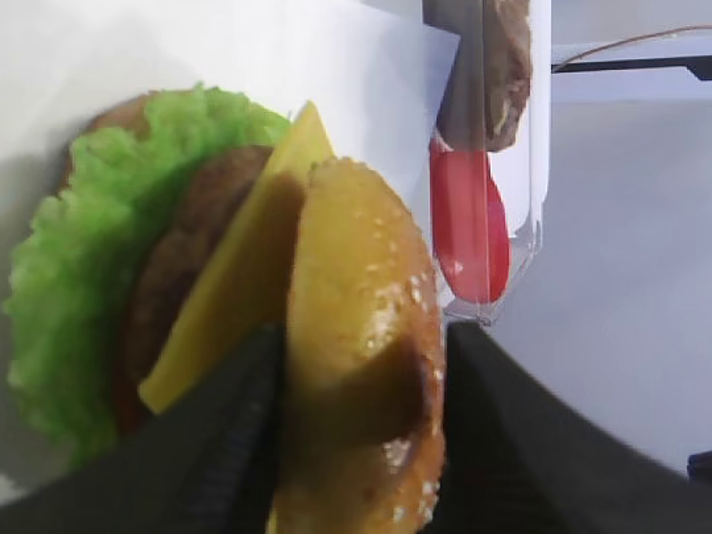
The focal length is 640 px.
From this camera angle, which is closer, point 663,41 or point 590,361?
point 663,41

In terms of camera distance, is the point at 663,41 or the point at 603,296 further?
the point at 603,296

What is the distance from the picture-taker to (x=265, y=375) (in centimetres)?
10.1

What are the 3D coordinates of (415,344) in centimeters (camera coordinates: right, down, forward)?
(1.0, 1.3, 11.2)

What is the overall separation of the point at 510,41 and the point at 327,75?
0.080 metres

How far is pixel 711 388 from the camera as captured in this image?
1790 mm

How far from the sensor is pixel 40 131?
14.2 cm

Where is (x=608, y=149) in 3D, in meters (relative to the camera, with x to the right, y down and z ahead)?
(0.688, -0.320, 1.755)

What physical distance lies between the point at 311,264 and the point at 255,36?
5.16 inches

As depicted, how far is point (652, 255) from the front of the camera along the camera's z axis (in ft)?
5.805

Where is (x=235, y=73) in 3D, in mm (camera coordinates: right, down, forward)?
(-38, -62, 205)

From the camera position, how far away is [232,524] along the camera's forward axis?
0.266 feet

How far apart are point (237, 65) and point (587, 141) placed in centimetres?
173.0

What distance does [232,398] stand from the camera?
0.293 feet

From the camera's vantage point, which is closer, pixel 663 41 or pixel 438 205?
pixel 438 205

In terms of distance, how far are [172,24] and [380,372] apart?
12.3 centimetres

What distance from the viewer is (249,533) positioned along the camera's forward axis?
9.3 centimetres

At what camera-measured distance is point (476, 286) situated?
0.325 metres

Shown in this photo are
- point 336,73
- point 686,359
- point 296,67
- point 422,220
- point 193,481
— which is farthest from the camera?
point 686,359

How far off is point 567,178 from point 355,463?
6.028 ft

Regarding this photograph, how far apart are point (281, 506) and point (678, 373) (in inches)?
76.85

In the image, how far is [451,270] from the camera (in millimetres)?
328

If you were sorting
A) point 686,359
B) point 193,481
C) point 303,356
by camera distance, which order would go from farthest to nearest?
point 686,359
point 303,356
point 193,481
